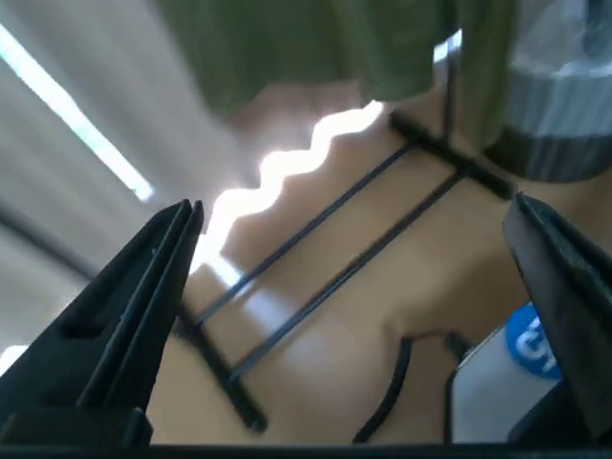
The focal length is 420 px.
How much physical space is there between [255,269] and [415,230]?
39.9 centimetres

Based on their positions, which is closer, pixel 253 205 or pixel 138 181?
pixel 138 181

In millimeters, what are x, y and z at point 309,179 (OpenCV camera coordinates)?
(7, -138, 1127)

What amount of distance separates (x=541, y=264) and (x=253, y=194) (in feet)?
3.243

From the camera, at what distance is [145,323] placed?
13.9 cm

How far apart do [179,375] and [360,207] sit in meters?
0.587

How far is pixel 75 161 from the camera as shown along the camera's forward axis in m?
0.769

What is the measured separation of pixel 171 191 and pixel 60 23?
1.290ft

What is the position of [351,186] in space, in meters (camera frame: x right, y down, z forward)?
(0.117, -0.113, 1.082)

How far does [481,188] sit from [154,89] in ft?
2.477

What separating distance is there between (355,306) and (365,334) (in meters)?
0.068

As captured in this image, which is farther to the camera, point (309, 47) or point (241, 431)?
point (241, 431)

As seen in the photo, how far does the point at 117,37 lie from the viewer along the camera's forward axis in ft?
2.251

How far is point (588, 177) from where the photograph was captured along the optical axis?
87.7 centimetres

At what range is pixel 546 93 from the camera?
2.381 ft

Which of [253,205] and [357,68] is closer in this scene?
[357,68]

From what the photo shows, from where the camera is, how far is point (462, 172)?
1004 mm

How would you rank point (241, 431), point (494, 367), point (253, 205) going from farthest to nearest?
point (253, 205)
point (241, 431)
point (494, 367)

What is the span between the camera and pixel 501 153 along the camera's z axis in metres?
0.943

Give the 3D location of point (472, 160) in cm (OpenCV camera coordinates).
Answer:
(40.6, -17.1, 99.8)

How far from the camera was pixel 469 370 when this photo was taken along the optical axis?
0.544 metres

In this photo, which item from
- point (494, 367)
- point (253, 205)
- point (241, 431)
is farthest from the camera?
point (253, 205)

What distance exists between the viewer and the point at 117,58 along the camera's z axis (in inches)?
27.91
